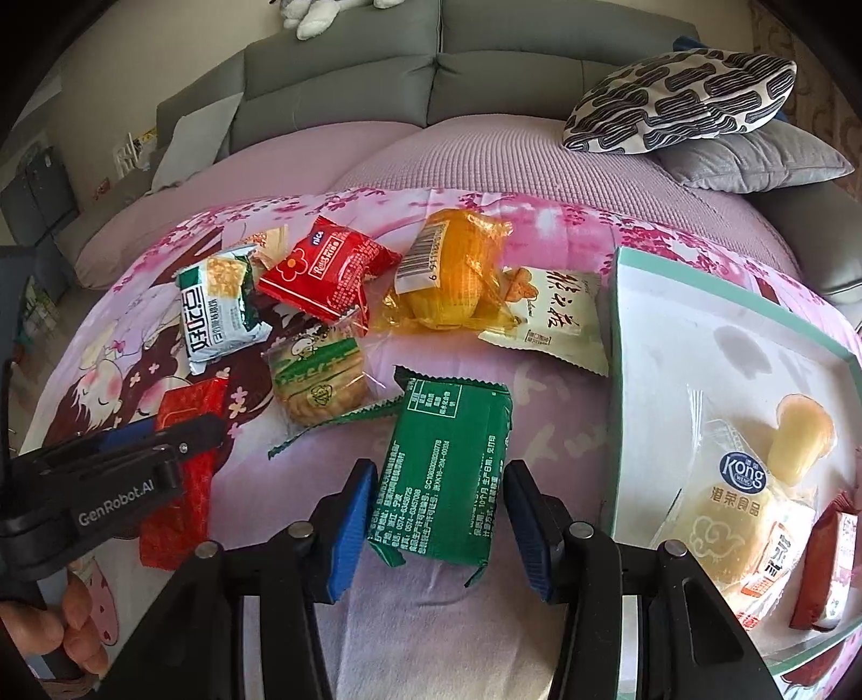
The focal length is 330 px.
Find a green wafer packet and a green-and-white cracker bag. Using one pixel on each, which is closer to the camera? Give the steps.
Green wafer packet: pixel (447, 469), depth ≈ 10.9 cm
Green-and-white cracker bag: pixel (224, 307), depth ≈ 17.2 cm
Comparison: 10.9 < 17.2
Closer to the camera: green wafer packet
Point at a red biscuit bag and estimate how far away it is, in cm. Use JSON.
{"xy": [329, 275], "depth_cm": 17.8}
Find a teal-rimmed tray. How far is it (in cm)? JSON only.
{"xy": [621, 388], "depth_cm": 11.7}
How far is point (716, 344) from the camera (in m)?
0.160
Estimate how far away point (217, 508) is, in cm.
13.0
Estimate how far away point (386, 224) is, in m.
0.261
